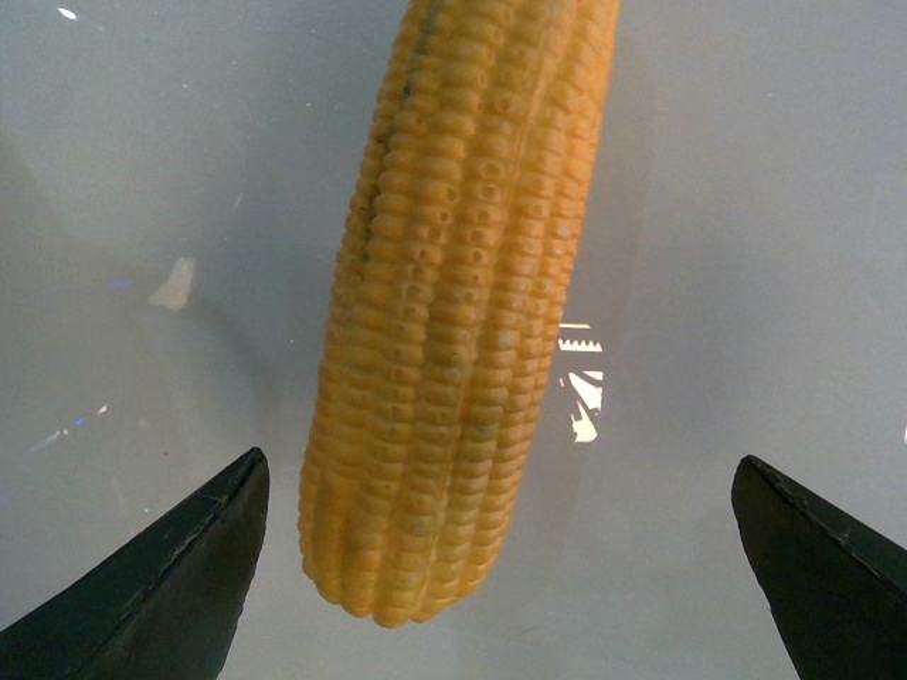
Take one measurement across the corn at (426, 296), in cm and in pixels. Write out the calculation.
Real size ≈ 4.5 cm
Edges: (334, 275), (557, 326)
Apparent size = √((557 − 334)² + (326 − 275)²) = 229 px
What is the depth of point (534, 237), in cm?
10.1
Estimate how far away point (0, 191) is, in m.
0.158
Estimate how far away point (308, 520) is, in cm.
11.8
